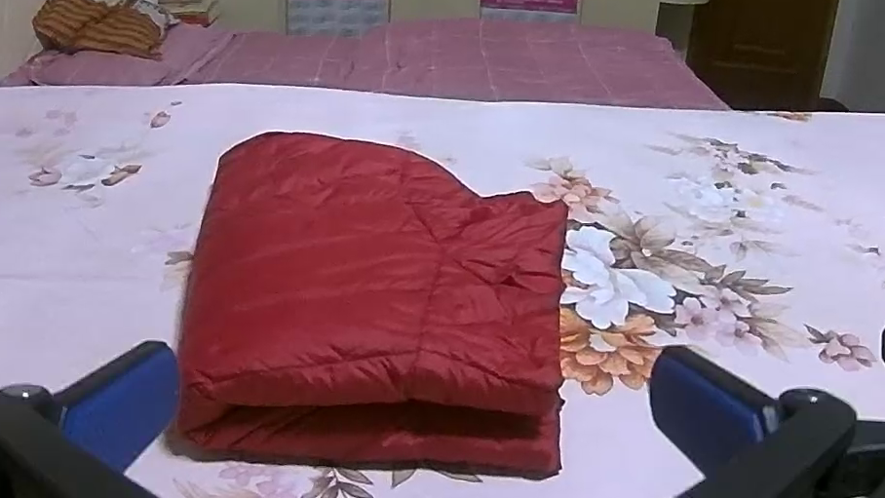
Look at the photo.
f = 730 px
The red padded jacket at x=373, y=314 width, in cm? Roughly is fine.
21 cm
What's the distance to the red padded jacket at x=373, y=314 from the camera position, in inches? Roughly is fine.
14 in
